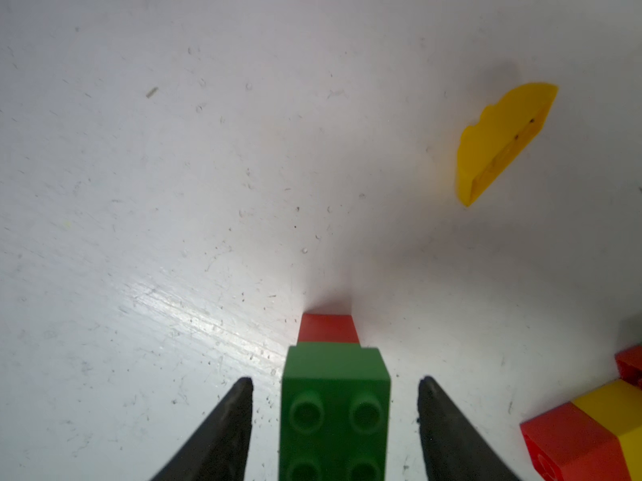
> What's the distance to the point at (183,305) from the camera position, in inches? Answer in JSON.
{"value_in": 6.8}
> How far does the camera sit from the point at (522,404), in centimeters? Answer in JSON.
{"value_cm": 17.8}
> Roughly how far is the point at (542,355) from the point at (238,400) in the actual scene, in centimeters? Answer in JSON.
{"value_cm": 20.0}
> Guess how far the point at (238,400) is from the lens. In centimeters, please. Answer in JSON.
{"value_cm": 8.4}
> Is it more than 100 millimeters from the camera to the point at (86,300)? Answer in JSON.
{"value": true}
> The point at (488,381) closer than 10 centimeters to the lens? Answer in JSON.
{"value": false}
